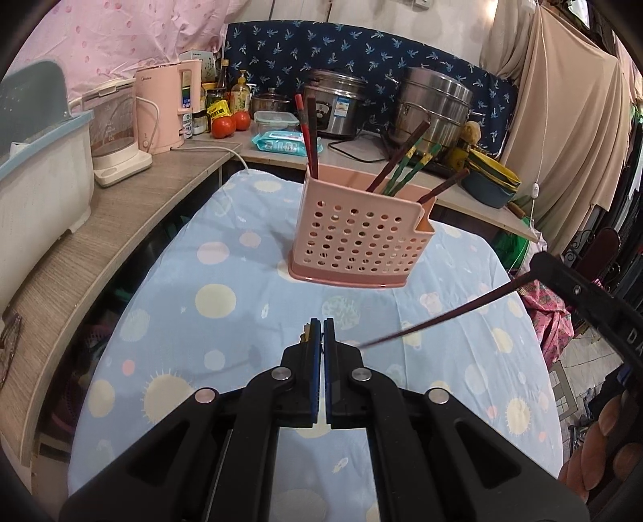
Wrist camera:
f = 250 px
(1) Is it the case that the spot at pixel (280,276) is closer to the camera than the spot at pixel (435,243)? Yes or no?
Solution: yes
(2) Is it the case that the spot at pixel (399,205) is closer to the camera than the spot at pixel (291,461)? Yes or no?
Solution: no
(3) Is it the case that the spot at pixel (336,312) is closer to the camera than the spot at pixel (157,129)? Yes or no?
Solution: yes
(4) Could you tell me how far apart the spot at pixel (280,276) and the spot at pixel (291,461) really are, in centimeters? Answer in a sentence.
Solution: The Euclidean distance from the spot at pixel (280,276) to the spot at pixel (291,461) measures 24 cm.
(5) From this vantage point, how far off is the spot at pixel (136,337), in centimeters? Answer in a sentence.
Solution: In this image, the depth of the spot at pixel (136,337) is roughly 22 cm.
